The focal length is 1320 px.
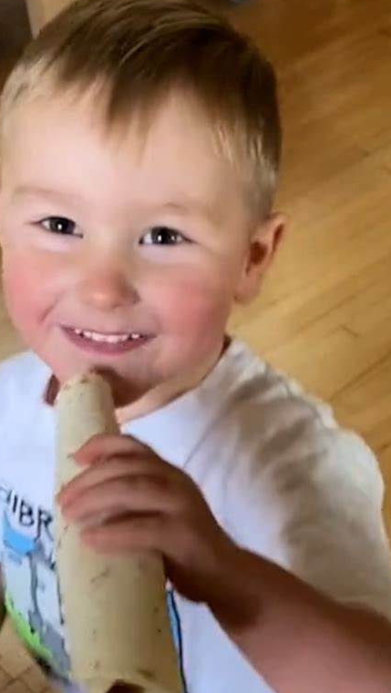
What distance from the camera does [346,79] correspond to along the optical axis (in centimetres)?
203

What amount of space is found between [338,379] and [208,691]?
0.69m

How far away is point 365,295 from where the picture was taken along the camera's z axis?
1.60 m

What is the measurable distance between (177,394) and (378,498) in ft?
0.44

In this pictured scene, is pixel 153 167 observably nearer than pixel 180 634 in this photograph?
Yes

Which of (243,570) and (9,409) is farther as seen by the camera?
(9,409)

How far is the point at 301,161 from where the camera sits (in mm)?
1844

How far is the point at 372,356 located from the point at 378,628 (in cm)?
88

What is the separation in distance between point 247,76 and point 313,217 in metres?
1.02

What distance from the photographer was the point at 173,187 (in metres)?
0.68

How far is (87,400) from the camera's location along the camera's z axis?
0.65m

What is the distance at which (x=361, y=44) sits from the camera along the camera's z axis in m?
2.12

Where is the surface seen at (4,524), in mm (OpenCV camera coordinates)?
(-128, 119, 882)

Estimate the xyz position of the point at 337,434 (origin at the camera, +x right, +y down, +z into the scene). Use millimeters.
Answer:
(82, 51, 759)

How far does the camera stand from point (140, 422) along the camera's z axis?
79 centimetres

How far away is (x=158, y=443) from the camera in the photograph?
30.9 inches

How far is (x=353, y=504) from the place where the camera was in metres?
0.71

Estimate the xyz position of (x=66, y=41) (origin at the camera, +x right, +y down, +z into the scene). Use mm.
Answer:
(-71, -166, 722)

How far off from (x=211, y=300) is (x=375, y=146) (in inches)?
47.9

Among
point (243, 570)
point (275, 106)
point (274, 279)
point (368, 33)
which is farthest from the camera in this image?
point (368, 33)

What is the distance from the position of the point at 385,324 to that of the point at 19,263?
884 millimetres

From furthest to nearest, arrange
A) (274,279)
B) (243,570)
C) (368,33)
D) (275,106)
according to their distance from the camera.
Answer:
(368,33) → (274,279) → (275,106) → (243,570)

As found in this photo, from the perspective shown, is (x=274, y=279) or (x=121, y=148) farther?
(x=274, y=279)
